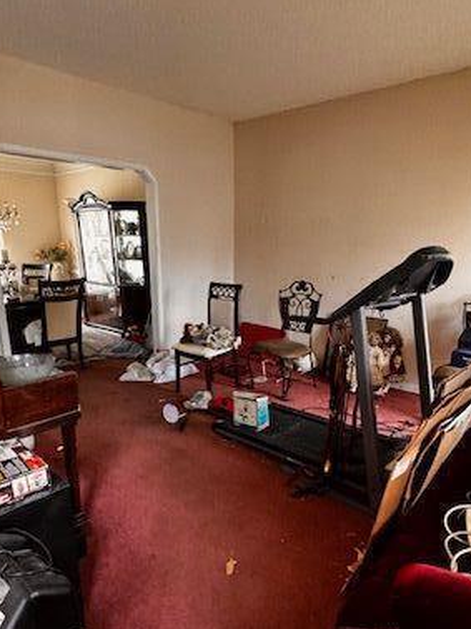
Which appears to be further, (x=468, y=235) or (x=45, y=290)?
(x=45, y=290)

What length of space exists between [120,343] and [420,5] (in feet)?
15.7

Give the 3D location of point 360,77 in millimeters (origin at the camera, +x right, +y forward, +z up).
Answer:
(1086, 3779, 2018)

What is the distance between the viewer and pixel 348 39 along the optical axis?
3.08 metres

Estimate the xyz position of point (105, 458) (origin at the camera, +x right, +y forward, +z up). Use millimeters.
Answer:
(-889, 2723, -1004)

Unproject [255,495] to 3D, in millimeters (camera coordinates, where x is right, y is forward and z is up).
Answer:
(119, 2308, -1076)

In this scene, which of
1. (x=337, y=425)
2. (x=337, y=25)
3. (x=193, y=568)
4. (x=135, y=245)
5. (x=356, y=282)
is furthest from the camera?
(x=135, y=245)

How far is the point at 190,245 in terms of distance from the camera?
16.0ft

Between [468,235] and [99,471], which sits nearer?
[99,471]

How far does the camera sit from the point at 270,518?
2.10 meters

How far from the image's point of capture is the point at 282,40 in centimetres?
310

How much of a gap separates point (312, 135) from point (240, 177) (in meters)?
1.04

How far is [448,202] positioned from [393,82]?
1.19 m

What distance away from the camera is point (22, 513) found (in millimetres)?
1296

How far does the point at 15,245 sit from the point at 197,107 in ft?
14.2

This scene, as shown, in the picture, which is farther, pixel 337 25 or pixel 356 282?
pixel 356 282

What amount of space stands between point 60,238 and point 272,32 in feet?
19.3

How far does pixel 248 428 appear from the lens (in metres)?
2.92

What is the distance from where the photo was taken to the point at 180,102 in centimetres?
449

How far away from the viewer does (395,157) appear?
400 cm

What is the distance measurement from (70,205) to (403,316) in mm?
5715

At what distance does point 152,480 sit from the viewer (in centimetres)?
246

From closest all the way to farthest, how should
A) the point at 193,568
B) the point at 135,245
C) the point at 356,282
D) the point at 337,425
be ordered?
the point at 193,568 → the point at 337,425 → the point at 356,282 → the point at 135,245
